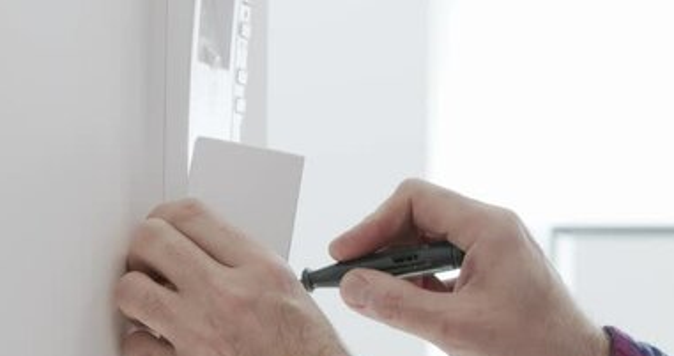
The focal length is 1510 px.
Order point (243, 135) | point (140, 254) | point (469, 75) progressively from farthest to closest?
point (469, 75) → point (243, 135) → point (140, 254)

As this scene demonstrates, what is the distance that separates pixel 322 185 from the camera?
1.96m

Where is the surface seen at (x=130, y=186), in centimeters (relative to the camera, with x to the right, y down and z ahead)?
(-11, 0, 78)

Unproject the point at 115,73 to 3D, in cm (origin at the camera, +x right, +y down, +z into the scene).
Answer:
(-11, -5, 75)

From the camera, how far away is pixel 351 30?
1.97 m

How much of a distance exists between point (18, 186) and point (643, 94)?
2666mm

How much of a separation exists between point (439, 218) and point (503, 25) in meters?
2.17

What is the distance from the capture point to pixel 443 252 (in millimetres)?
835

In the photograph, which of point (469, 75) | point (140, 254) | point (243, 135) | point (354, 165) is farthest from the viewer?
point (469, 75)

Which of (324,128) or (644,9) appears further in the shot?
(644,9)

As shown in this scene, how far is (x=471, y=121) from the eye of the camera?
2457mm

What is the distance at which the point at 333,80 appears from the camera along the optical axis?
1.98 m

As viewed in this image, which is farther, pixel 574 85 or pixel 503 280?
pixel 574 85

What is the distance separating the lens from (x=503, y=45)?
2.97m

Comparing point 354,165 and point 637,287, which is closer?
point 354,165

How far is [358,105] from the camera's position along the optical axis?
6.51 feet

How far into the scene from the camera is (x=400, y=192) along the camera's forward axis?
2.79 ft

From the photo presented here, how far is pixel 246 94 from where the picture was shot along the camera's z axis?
3.33 feet

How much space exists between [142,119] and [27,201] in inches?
6.0

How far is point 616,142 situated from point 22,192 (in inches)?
105

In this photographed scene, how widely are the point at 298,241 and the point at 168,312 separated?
119cm

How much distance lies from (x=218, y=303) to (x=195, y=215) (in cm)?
5

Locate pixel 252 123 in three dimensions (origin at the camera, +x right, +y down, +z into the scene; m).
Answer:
(-0.06, -0.04, 1.04)
